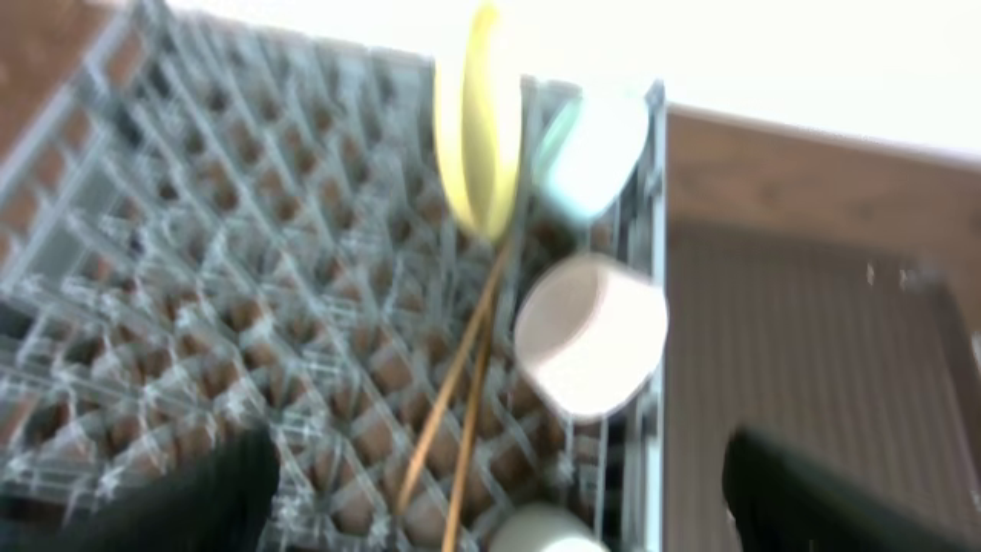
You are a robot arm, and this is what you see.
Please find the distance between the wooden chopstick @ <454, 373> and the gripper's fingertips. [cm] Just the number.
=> 31.0
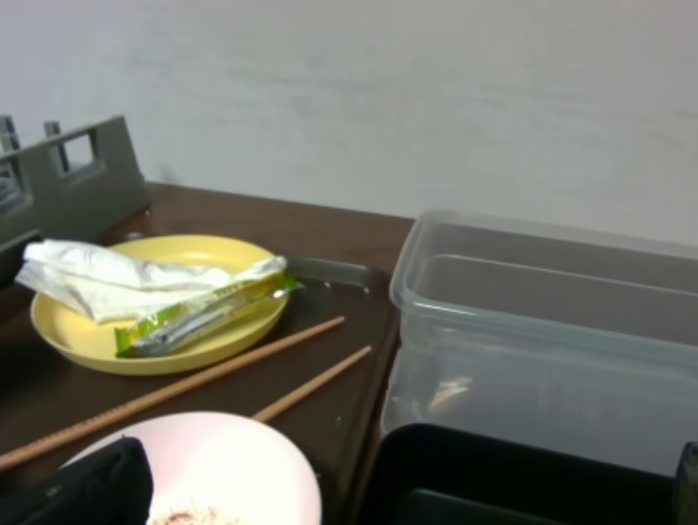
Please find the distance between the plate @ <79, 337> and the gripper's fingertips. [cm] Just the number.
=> 36.4
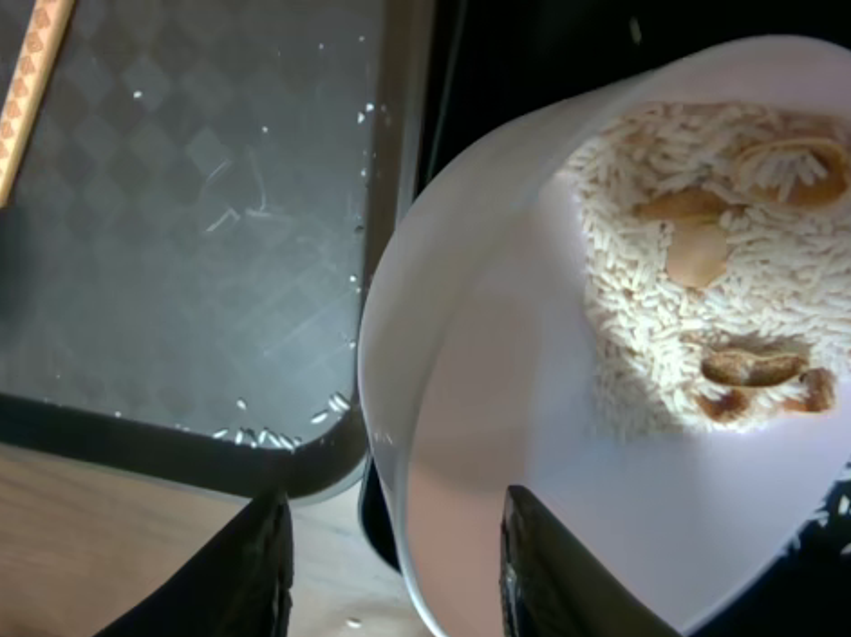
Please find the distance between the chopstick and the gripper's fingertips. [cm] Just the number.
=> 15.7
